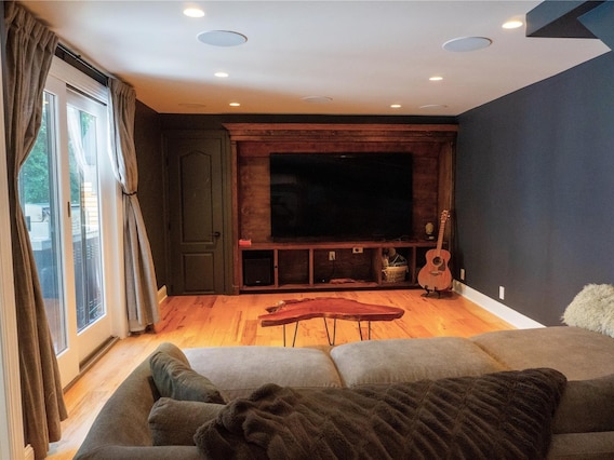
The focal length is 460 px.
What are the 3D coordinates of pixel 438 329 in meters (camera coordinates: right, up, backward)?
(1.23, -0.94, -4.32)

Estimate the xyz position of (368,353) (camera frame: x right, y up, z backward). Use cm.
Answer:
(30, -60, -225)

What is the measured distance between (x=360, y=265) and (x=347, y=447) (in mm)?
5302

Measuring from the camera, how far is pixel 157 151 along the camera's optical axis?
5.52 meters

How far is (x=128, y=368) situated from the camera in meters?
3.48

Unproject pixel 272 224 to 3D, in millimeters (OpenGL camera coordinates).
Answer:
(-435, 76, -5948)

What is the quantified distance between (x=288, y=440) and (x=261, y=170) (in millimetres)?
5220

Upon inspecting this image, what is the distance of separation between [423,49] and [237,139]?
10.1ft

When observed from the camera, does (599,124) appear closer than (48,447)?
No

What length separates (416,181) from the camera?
20.3ft

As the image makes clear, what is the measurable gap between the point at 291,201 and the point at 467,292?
2.43m

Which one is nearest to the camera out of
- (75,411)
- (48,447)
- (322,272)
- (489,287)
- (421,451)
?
(421,451)

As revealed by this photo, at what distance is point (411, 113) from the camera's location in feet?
19.0

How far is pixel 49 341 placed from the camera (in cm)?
246

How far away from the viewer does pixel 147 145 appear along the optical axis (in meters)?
5.12

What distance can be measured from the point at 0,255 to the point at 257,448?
5.68 feet

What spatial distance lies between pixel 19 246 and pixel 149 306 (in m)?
2.12

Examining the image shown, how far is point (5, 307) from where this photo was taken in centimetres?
214

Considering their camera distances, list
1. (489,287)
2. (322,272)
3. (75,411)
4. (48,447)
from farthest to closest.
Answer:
(322,272) → (489,287) → (75,411) → (48,447)

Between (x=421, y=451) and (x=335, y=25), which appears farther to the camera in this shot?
(x=335, y=25)

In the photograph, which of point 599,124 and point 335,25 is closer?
point 335,25

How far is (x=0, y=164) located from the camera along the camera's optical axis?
2122 mm

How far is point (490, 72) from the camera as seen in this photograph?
12.0 ft
